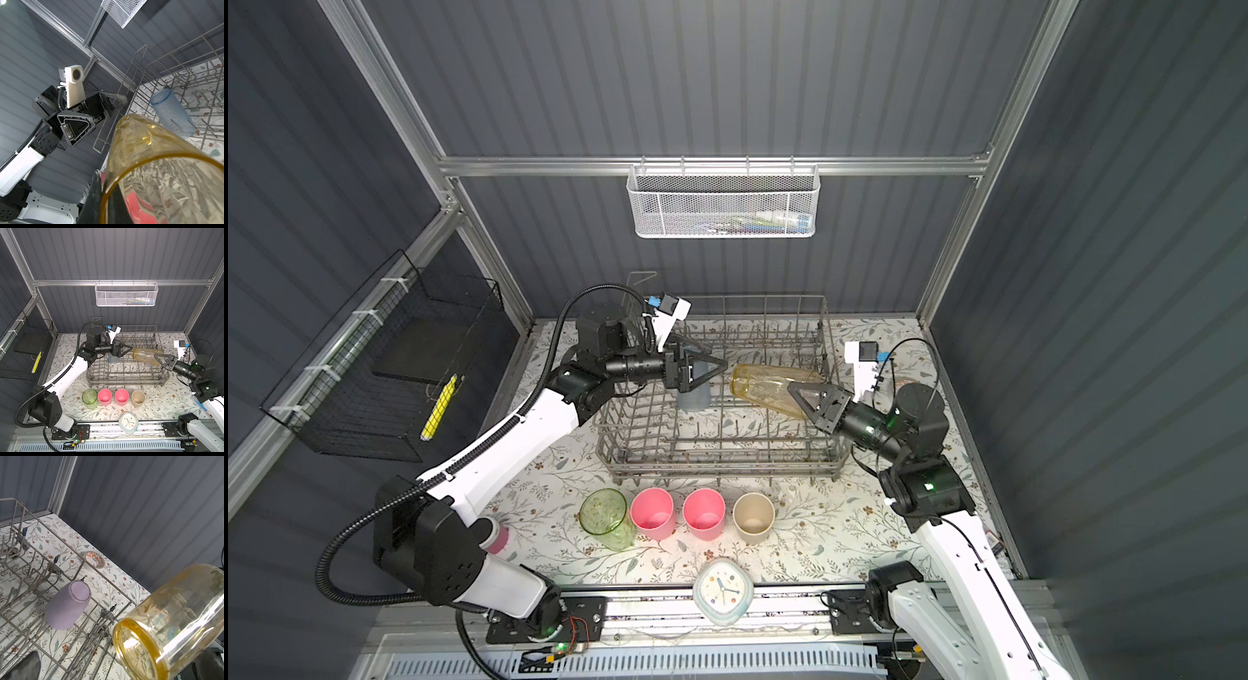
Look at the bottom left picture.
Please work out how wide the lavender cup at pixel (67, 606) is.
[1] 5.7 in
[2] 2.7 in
2
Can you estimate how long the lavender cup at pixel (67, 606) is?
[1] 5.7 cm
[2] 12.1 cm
2
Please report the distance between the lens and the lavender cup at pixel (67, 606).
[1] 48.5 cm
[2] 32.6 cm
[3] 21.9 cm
2
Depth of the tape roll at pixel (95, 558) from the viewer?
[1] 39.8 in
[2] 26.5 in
2
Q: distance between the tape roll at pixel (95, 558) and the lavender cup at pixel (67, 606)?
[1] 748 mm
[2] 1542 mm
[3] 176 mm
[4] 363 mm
4
